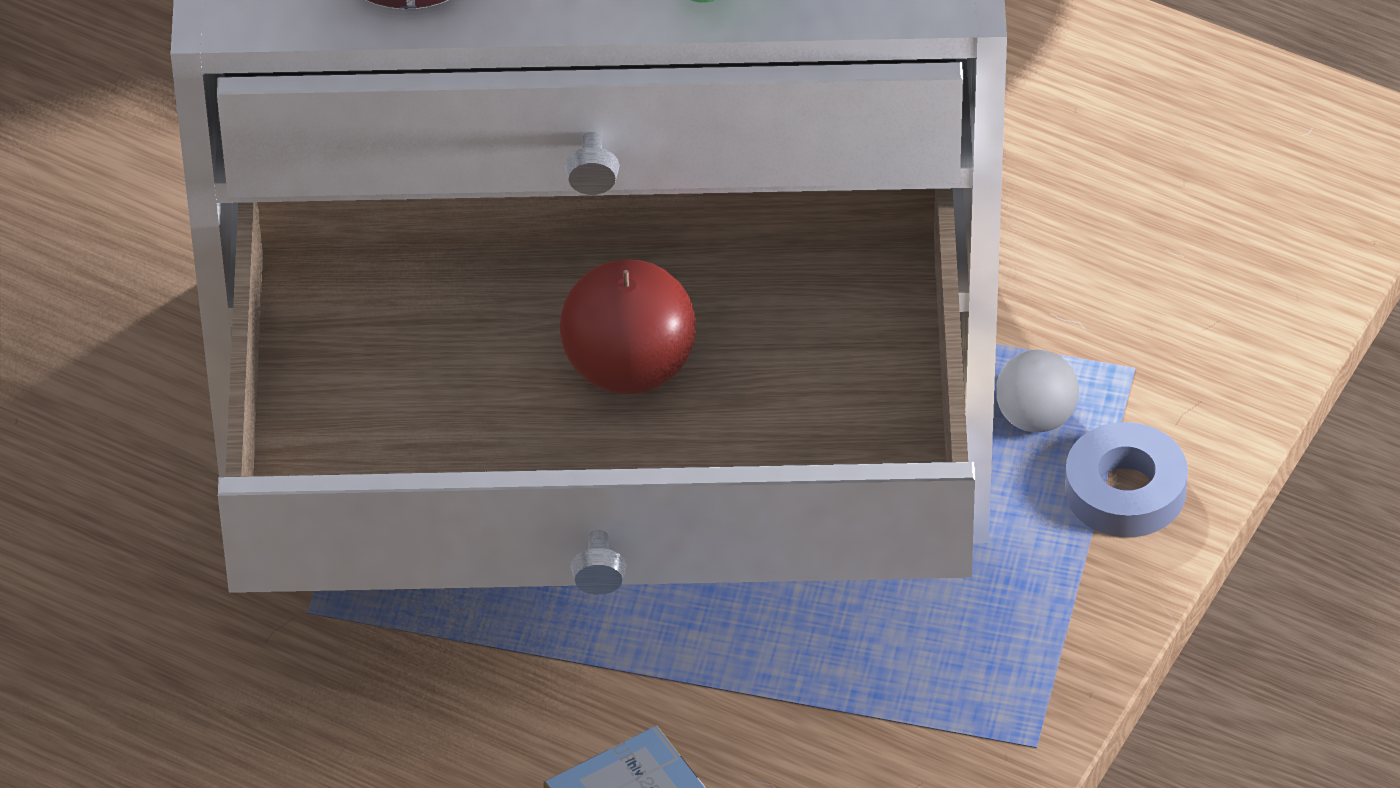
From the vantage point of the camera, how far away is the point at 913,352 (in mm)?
3160

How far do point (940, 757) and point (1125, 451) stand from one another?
228mm

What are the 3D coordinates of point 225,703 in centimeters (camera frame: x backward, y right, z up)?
(-328.3, -25.7, -16.8)

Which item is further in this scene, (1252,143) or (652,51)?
(1252,143)

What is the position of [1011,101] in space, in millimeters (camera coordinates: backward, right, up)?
(-3568, 184, 172)

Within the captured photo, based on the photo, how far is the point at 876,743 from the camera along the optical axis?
3.26m

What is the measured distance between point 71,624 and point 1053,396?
1.830ft

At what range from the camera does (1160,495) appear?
3344 mm

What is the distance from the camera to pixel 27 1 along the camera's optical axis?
3.63 metres

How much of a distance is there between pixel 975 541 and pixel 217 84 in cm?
54.7

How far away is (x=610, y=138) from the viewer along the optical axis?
10.100ft

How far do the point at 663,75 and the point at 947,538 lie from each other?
274 millimetres

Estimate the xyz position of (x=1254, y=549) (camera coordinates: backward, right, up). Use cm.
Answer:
(-447.0, 41.0, -11.5)

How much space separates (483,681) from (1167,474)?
1.306 feet

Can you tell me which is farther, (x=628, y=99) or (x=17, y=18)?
(x=17, y=18)

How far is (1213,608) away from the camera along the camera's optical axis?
4434mm

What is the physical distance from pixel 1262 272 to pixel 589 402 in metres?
0.51

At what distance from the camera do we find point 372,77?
10.022 ft

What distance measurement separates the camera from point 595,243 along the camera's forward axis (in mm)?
3208

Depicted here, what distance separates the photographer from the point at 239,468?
303.3 cm

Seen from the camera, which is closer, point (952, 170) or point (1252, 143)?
point (952, 170)
